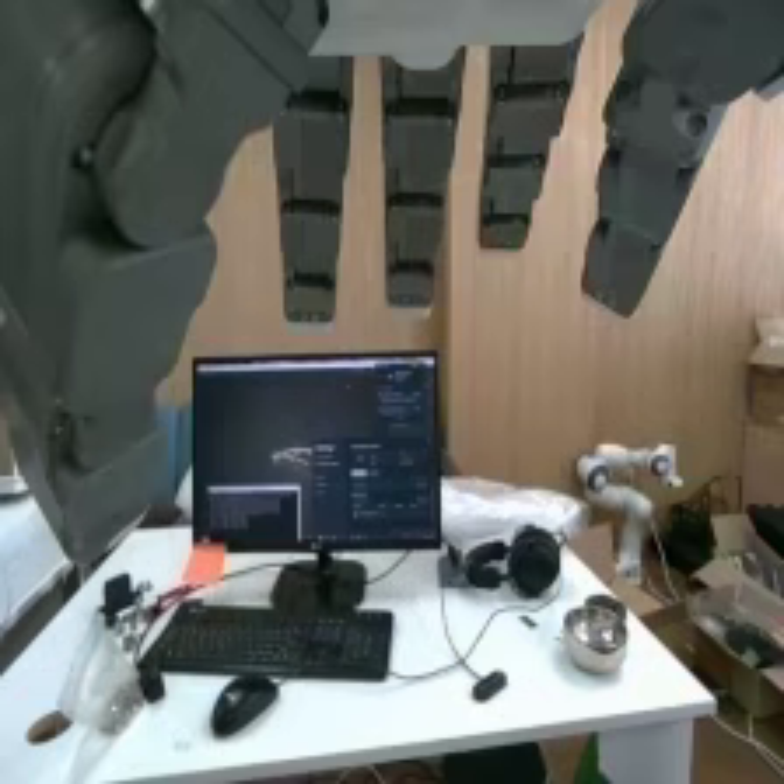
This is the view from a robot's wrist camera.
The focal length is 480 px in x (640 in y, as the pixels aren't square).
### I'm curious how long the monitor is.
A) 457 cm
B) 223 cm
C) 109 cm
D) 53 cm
D

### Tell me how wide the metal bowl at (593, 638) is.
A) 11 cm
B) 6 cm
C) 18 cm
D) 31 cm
A

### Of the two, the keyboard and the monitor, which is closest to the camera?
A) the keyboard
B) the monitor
A

